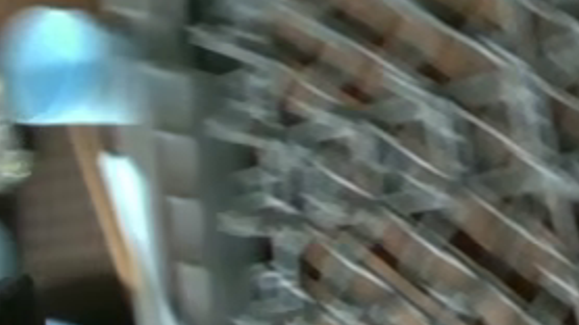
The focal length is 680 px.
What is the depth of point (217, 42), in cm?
47.4
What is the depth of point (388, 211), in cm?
41.5
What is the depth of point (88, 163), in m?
0.515
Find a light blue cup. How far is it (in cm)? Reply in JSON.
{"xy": [61, 57], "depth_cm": 46.4}
